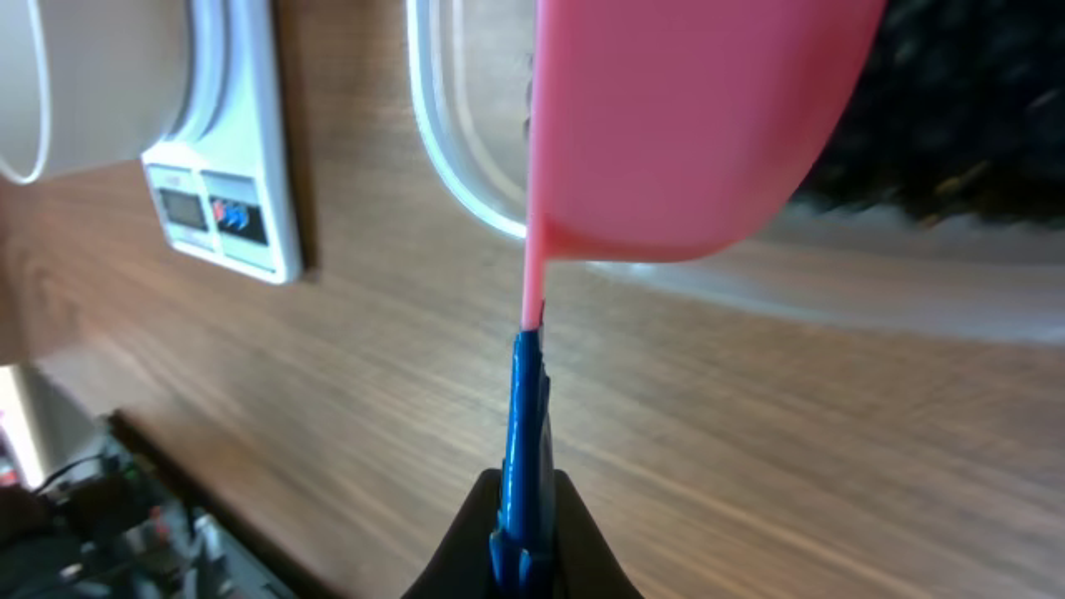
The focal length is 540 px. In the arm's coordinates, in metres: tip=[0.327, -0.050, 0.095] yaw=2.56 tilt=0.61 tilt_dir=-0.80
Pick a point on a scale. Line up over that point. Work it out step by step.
Scale: pixel (217, 175)
Spot straight below the gripper: (710, 323)
Error right in the image ≈ -0.281 m
Error up in the image ≈ 0.036 m
Image right, in the arm's axes = (cos(yaw), sin(yaw)) = (cos(2.56), sin(2.56)) = (-0.836, 0.549)
Image up, in the arm's axes = (-sin(yaw), cos(yaw)) = (-0.549, -0.836)
Move = error right × image right + error up × image up = -0.281 × (-0.836, 0.549) + 0.036 × (-0.549, -0.836) = (0.215, -0.184) m
Target = tip + move = (0.327, -0.050) + (0.215, -0.184) = (0.542, -0.234) m
Distance to move = √(0.215² + (-0.184)²) = 0.283 m
Lined up already (within 0.02 m)? 0.283 ≥ 0.02, so no
